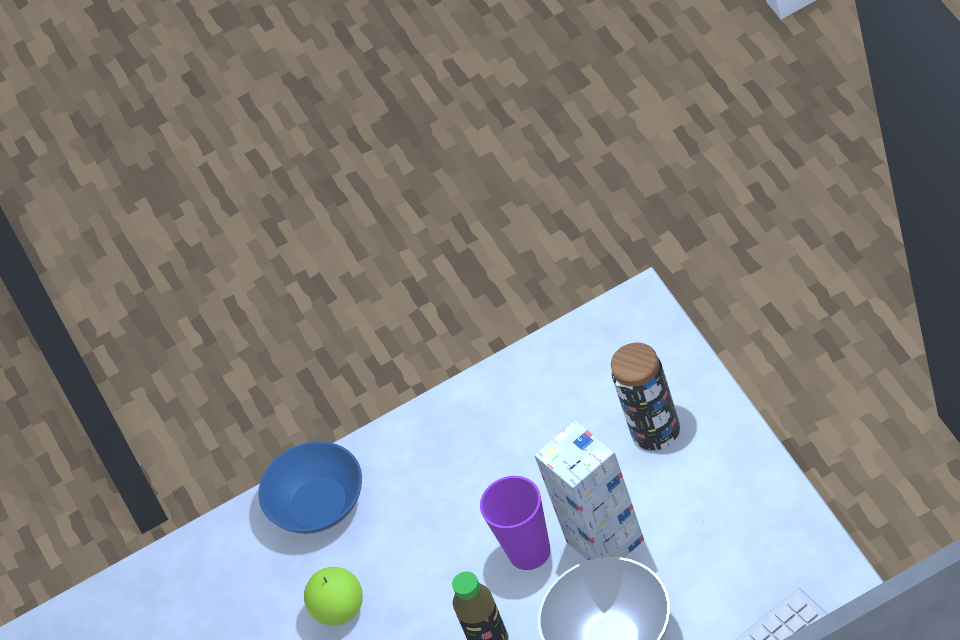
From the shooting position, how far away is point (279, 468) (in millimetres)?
4151

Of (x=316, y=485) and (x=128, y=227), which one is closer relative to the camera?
(x=316, y=485)

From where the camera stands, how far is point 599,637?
12.922 feet

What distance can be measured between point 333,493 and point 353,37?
1481 mm

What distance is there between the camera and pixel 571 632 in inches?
155.26

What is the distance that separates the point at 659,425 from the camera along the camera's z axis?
4.037 m

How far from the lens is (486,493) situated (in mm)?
3966

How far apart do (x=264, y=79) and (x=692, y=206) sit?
2.555 ft

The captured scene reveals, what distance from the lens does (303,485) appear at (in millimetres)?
4161

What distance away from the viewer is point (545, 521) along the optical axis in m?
3.986

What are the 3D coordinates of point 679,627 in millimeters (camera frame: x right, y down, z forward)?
(230, 354, 3928)

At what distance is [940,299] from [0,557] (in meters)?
1.468

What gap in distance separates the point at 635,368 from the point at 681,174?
1216 mm

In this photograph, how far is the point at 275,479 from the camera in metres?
4.149

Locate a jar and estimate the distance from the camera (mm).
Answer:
(645, 396), 3987 mm

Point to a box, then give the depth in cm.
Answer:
(589, 494), 387.6 cm

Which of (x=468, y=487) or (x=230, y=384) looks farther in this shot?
(x=230, y=384)

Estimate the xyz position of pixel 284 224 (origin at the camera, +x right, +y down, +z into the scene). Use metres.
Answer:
(-0.302, -0.148, 5.266)

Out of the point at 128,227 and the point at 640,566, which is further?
the point at 128,227
